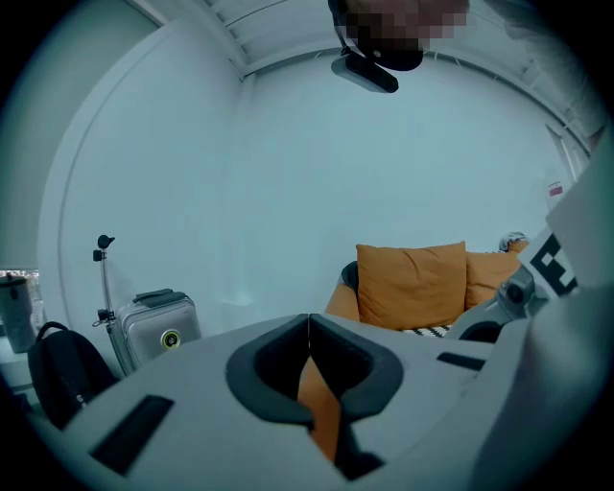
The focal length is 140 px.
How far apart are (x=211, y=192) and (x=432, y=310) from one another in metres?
1.37

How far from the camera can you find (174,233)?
617 millimetres

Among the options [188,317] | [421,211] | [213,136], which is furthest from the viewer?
[213,136]

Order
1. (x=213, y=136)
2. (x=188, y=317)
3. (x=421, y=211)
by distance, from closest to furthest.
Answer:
1. (x=188, y=317)
2. (x=421, y=211)
3. (x=213, y=136)

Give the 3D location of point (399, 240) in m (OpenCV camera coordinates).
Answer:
(0.496, -0.026, 0.703)

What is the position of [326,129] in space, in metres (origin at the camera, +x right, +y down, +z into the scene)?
(0.129, -0.767, 0.811)

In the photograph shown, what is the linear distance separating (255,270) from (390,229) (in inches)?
33.42

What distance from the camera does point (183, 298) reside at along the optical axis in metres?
0.47

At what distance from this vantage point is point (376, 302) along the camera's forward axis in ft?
1.71

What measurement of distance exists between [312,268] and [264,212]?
0.47m

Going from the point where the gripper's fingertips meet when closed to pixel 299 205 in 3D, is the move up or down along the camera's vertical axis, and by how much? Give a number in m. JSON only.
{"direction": "up", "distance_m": 0.288}

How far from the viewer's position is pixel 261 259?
2.957ft

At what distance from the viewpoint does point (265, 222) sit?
2.945 feet

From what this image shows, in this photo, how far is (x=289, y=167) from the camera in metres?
0.86

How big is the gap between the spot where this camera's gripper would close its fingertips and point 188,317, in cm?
62.7

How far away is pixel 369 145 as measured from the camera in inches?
29.30

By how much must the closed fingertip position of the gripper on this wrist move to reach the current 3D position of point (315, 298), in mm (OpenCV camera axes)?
(38, 259, 703)

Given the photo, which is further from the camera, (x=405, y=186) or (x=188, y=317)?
(x=405, y=186)

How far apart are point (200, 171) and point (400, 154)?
49.33 inches

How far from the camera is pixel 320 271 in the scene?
806mm

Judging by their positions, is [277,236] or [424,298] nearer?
[424,298]

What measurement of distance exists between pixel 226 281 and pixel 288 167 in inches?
34.94

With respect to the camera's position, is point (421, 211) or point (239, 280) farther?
point (239, 280)

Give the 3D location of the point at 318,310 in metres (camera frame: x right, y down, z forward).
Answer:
(0.069, 0.384, 0.809)

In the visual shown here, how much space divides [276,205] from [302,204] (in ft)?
0.55

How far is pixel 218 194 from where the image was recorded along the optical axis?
0.91 metres

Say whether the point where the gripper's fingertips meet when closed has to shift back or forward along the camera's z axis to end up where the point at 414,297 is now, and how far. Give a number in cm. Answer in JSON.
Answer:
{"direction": "forward", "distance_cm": 36.1}
